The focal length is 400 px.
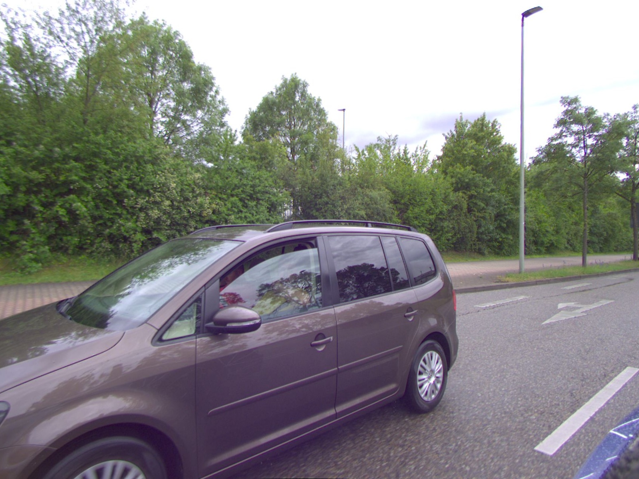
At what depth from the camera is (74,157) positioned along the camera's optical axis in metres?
12.5

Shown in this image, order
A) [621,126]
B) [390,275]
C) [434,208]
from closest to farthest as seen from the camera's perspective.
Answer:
[390,275], [621,126], [434,208]

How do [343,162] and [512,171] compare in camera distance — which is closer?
[343,162]

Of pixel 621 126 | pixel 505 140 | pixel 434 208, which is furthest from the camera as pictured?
pixel 505 140

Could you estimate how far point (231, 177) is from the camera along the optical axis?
1499cm

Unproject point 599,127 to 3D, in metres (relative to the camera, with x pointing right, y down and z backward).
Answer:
(11.93, -4.61, -17.38)

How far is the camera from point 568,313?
8334 mm

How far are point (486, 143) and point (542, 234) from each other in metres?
11.7

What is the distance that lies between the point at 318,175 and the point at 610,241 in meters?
43.5

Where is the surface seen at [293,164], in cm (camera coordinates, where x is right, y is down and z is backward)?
(-145, -398, -2171)

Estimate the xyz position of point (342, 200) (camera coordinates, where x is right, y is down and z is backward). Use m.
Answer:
(1.11, -1.89, -19.89)

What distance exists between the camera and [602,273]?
18457 mm

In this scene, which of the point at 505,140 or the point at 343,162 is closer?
the point at 343,162

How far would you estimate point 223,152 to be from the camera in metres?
15.5

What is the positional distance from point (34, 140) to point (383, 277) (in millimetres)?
12393

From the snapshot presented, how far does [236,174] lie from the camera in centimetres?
1492

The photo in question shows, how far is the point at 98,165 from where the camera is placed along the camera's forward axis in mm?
12162

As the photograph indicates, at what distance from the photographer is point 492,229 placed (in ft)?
94.5

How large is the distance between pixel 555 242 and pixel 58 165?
38383 millimetres

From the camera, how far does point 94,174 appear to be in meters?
12.3

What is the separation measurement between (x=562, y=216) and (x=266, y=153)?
31.5m

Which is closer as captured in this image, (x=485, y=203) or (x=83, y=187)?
(x=83, y=187)

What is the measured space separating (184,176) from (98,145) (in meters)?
3.06
